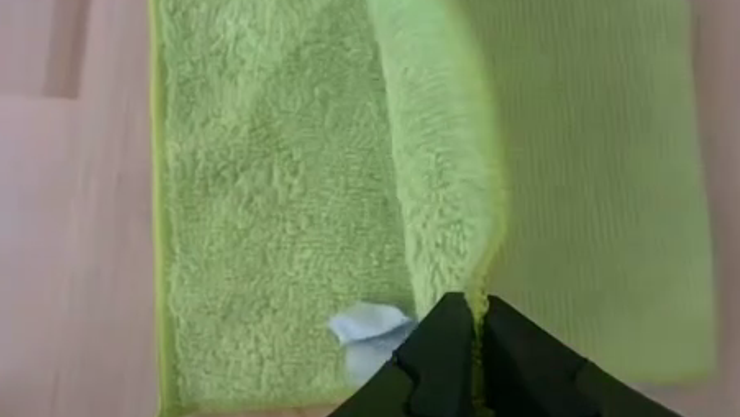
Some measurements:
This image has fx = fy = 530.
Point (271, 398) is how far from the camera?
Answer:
About 158 millimetres
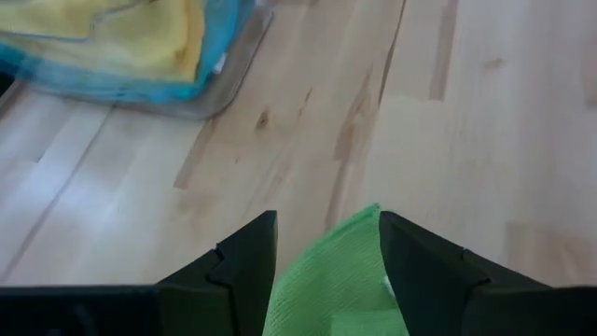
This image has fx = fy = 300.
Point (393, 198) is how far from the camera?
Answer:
About 192 millimetres
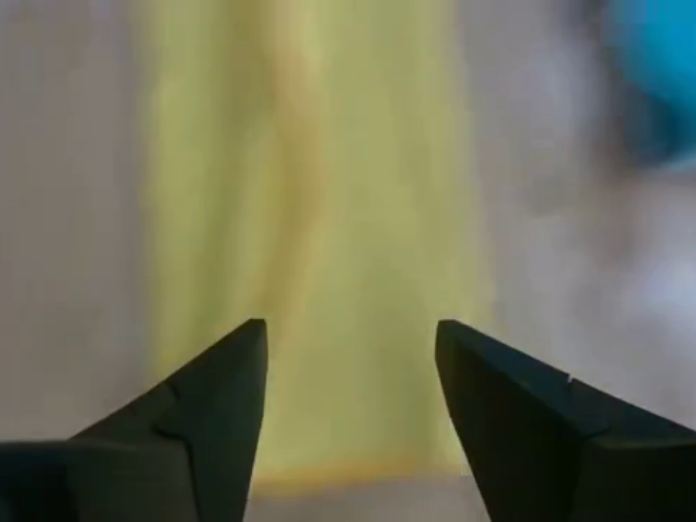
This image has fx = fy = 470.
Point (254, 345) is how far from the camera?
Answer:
About 89 millimetres
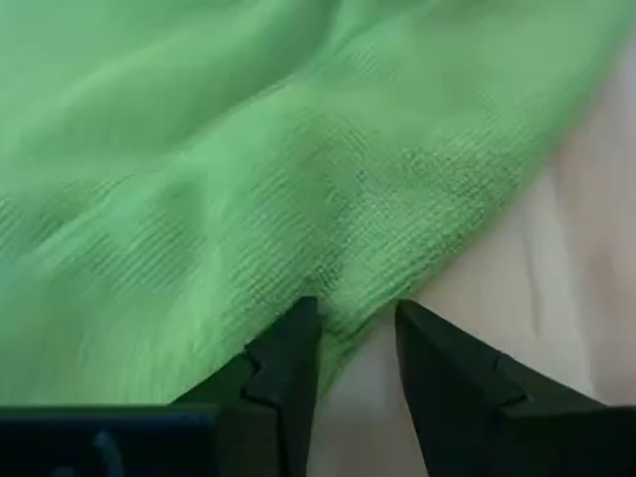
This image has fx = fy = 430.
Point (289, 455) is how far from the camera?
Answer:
About 67 millimetres
